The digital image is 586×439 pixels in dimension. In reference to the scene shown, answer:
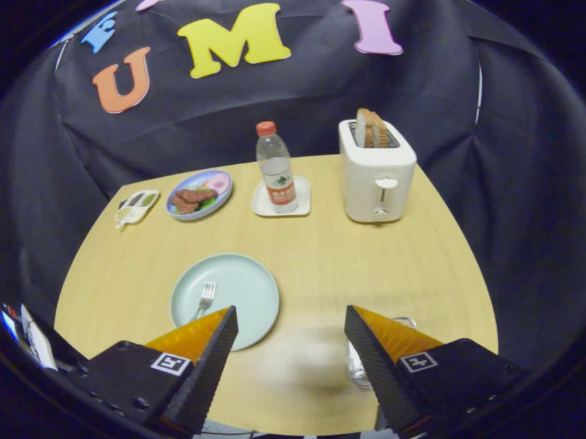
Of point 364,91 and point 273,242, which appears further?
point 364,91

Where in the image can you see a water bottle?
[276,169]

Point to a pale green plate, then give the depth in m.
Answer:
(246, 287), 0.366 m

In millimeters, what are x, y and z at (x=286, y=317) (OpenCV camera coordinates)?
(-11, 183, 324)

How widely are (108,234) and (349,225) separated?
0.740m

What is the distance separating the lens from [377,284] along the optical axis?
1.127ft

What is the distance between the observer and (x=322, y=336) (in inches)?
11.45

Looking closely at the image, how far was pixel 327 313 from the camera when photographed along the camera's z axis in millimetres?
320

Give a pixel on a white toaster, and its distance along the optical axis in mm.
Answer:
[376, 177], 341 mm

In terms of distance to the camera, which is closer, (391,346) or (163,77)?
(391,346)

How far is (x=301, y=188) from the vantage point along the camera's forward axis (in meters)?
0.547

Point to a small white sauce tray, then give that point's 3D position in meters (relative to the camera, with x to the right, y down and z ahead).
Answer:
(138,206), at (-0.510, -0.048, 0.584)

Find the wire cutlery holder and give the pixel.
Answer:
(358, 365)

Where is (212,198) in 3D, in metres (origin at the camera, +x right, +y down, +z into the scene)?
(-0.215, -0.063, 0.554)

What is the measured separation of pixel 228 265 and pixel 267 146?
10.40 inches

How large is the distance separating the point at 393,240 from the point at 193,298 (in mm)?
412

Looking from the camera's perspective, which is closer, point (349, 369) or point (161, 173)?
point (349, 369)

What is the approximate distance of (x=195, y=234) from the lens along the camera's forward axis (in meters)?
0.487

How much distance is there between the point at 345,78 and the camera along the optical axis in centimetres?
54.4

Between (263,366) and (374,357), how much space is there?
268mm

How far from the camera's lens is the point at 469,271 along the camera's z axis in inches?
12.43

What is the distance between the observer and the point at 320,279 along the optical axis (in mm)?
369

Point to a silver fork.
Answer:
[205, 298]
